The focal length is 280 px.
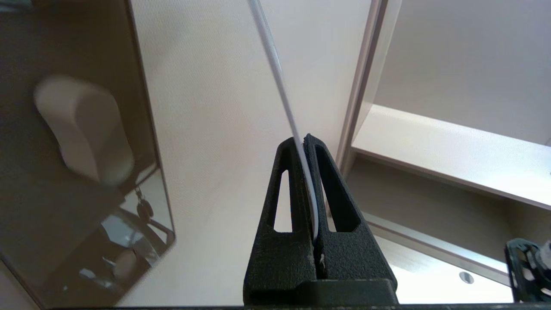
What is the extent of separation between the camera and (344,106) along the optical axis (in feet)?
2.81

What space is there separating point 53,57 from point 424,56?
142.2cm

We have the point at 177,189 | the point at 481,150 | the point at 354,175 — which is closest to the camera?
the point at 177,189

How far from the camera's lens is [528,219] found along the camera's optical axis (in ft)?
3.89

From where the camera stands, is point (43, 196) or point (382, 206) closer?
point (43, 196)

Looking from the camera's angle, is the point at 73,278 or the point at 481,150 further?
the point at 481,150

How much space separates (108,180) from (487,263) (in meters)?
1.42

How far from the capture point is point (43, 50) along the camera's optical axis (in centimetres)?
9.0

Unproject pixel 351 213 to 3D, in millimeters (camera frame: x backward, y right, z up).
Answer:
(-93, 25, -18)

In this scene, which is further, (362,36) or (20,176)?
(362,36)

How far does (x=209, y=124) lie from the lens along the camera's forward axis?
0.762 feet

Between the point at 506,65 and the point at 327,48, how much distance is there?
1.07 metres

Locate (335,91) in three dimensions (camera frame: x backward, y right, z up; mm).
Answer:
(-681, 144, 166)

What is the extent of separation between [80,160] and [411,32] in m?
1.41

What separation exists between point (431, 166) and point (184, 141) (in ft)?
3.44

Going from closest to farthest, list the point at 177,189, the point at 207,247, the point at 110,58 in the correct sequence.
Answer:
1. the point at 110,58
2. the point at 177,189
3. the point at 207,247

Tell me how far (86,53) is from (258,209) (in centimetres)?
32.2

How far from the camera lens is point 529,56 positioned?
1.09m

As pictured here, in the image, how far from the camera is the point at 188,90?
196 mm

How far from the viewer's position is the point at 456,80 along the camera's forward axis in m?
1.23

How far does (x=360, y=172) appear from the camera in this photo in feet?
4.84

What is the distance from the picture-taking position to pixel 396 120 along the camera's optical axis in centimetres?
129.9

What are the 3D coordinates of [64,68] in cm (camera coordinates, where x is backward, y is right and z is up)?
(-9.8, -7.5, 3.2)
